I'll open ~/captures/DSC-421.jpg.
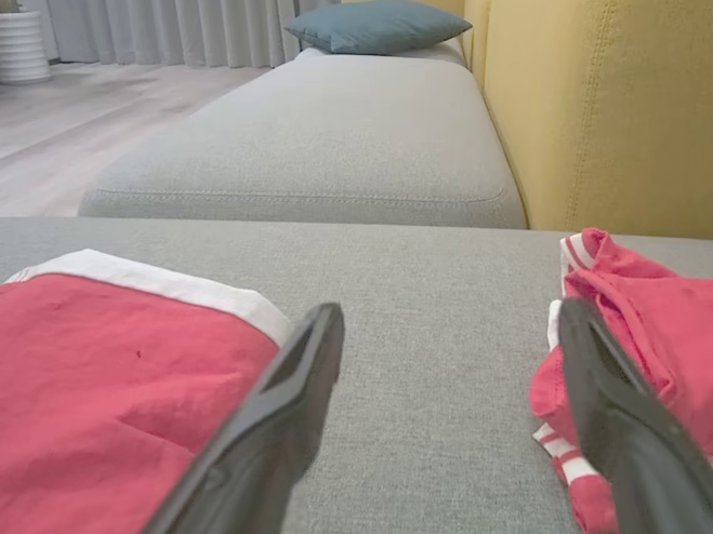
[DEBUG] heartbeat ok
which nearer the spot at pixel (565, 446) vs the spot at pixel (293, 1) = spot at pixel (565, 446)
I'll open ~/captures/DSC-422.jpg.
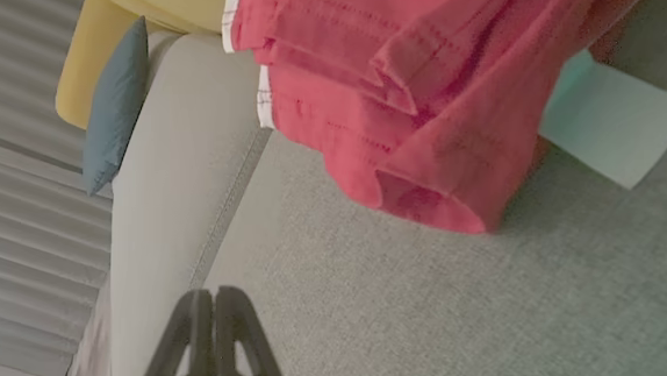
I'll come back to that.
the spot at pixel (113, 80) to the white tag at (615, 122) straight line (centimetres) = 177
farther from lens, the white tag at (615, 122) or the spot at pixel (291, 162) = spot at pixel (291, 162)
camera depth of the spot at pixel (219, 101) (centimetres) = 76
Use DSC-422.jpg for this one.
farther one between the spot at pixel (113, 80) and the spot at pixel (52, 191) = spot at pixel (52, 191)
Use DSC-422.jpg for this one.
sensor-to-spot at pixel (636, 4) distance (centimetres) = 19
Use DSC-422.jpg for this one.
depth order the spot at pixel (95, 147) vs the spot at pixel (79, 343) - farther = spot at pixel (79, 343)
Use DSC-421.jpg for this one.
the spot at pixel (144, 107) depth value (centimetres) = 265
